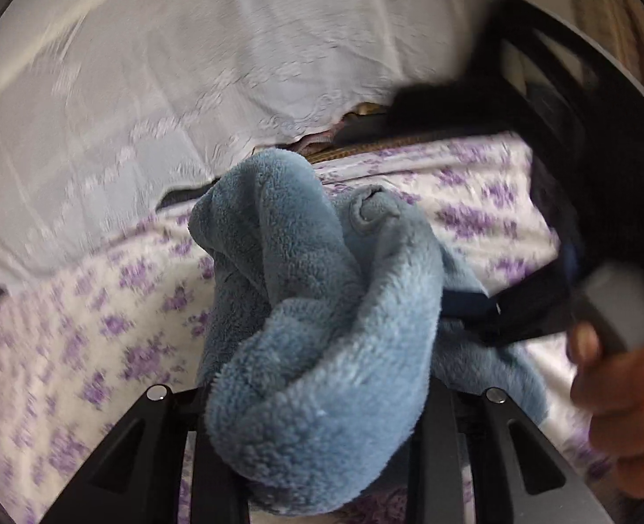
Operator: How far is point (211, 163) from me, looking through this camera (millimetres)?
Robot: 515 millimetres
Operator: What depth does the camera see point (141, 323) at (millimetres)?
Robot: 279 millimetres
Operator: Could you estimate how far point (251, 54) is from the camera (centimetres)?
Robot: 39.6 centimetres
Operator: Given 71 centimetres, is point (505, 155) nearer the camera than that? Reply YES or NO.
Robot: YES
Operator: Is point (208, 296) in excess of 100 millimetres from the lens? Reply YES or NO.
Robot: YES
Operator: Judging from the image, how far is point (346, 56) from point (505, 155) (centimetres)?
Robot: 34.6 centimetres
